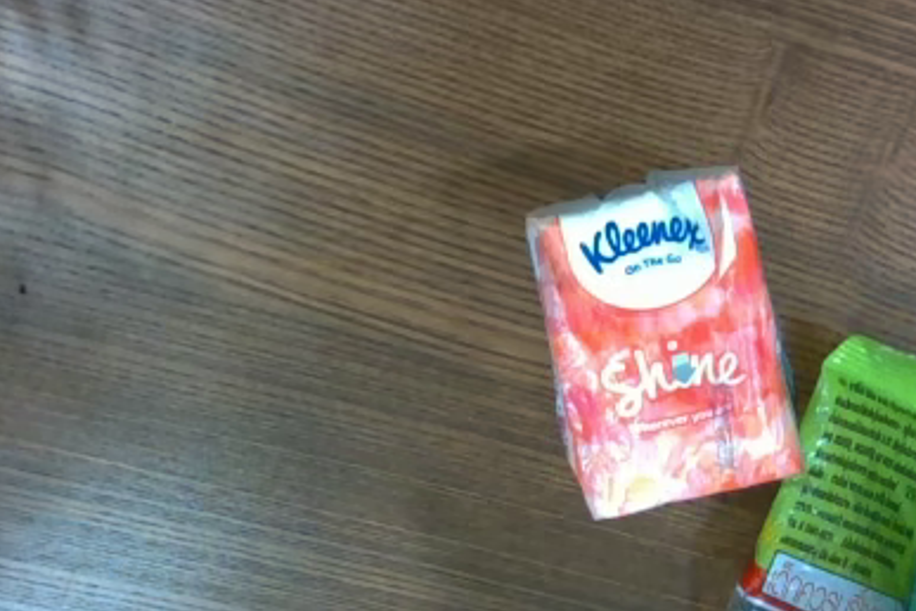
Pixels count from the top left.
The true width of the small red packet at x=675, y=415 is 50 mm.
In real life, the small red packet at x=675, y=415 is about 75 mm long.
